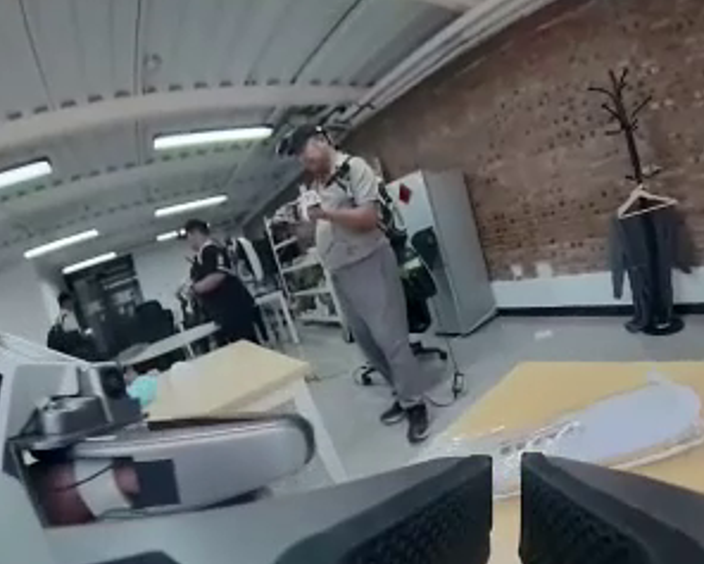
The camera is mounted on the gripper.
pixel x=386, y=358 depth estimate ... 2.01 m
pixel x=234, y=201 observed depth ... 6.64 m
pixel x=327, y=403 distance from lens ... 2.76 m
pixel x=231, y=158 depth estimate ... 5.44 m
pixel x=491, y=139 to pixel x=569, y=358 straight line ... 2.04 m
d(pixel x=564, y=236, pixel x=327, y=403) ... 2.29 m
